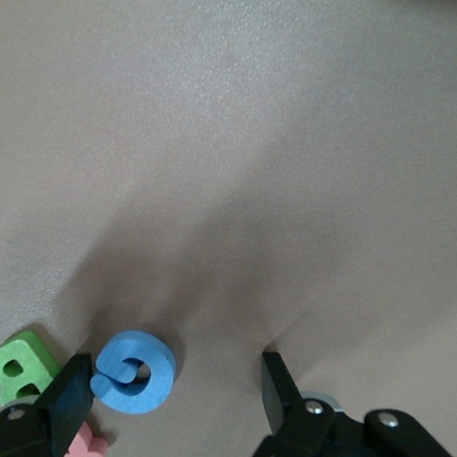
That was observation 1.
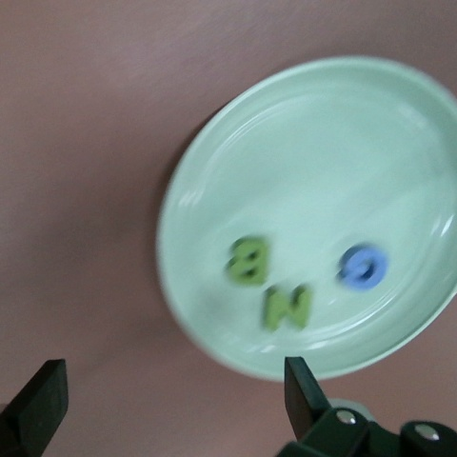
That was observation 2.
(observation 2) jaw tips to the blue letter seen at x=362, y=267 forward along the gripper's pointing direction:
8.2 cm
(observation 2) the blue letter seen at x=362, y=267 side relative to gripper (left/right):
right
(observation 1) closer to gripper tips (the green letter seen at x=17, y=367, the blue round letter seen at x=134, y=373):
the blue round letter
